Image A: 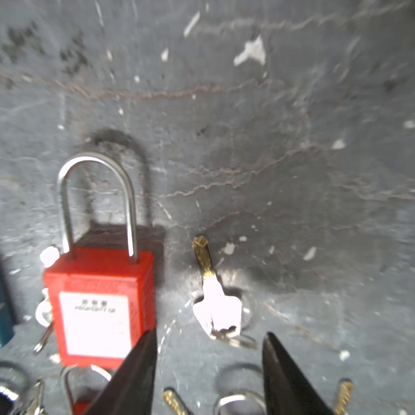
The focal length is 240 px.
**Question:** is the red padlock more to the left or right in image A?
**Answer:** left

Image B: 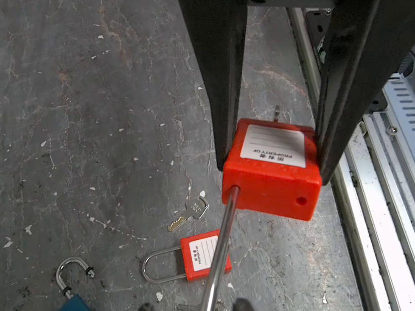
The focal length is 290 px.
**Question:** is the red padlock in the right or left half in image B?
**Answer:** right

